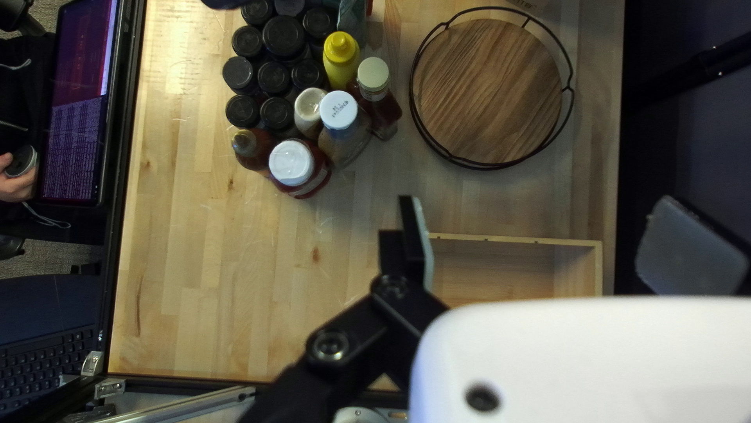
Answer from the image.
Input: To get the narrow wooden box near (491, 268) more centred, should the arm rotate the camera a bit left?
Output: no
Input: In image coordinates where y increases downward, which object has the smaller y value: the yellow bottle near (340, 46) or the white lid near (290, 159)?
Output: the yellow bottle
